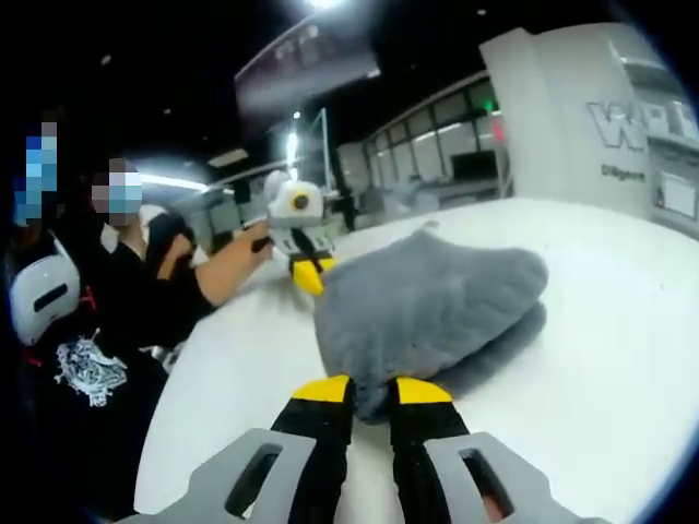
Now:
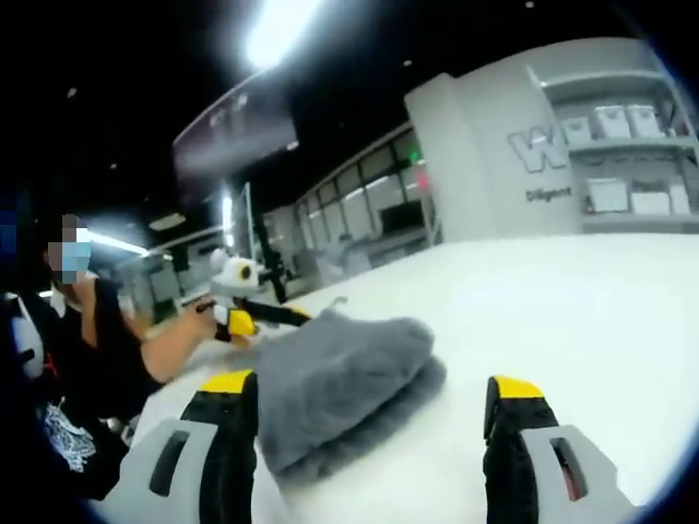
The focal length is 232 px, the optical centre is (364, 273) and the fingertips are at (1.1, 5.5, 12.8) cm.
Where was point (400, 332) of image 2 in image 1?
[520, 263]
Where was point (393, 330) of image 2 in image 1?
[511, 260]
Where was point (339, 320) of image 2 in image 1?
[437, 243]
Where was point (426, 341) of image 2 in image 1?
[544, 279]
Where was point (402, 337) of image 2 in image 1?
[522, 270]
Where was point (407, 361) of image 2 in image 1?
[523, 299]
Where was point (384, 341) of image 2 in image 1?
[502, 270]
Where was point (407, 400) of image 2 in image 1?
[509, 340]
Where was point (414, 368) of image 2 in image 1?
[525, 308]
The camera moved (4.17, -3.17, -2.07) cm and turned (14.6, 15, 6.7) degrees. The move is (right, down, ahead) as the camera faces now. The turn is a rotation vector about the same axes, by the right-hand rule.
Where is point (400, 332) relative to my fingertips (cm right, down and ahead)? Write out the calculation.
Same point in image 1: (520, 263)
Lens distortion: too large to triangulate
Depth by eye ≈ 17.3 cm
Right of the camera ≈ 2.8 cm
Down from the camera ≈ 4.5 cm
Offset = (right, down, depth) - fingertips = (2.8, 4.5, 17.3) - (1.1, 5.5, 12.8) = (1.7, -1.0, 4.5) cm
Is that point where the fingertips would close? no
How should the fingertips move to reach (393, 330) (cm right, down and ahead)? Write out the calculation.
Same point in image 1: (511, 260)
Lens distortion: too large to triangulate
Depth by eye ≈ 17.5 cm
Right of the camera ≈ 2.3 cm
Down from the camera ≈ 4.4 cm
Offset = (right, down, depth) - fingertips = (2.3, 4.4, 17.5) - (1.1, 5.5, 12.8) = (1.2, -1.1, 4.7) cm
Is that point where the fingertips would close? no
